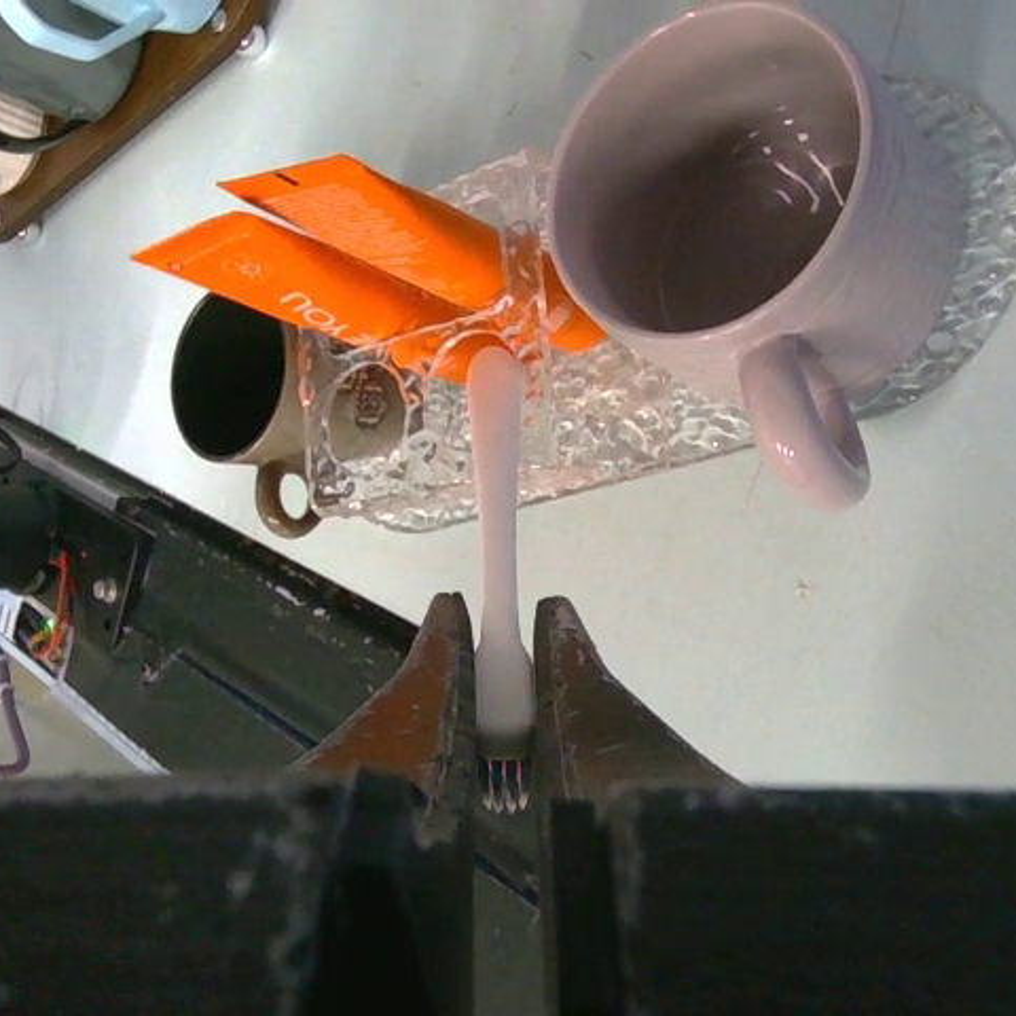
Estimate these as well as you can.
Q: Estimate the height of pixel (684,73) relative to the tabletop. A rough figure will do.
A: 7 centimetres
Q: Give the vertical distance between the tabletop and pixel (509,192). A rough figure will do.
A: 8 centimetres
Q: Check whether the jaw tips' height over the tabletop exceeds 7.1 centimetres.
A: Yes
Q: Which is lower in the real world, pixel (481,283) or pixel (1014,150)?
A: Pixel (1014,150)
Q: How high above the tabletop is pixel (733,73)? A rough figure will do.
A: 6 centimetres
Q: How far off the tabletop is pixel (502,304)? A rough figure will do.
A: 8 centimetres
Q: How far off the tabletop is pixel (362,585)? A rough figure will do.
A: 0 centimetres
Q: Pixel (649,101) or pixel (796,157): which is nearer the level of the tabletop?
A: Pixel (796,157)
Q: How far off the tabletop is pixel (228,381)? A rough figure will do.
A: 7 centimetres
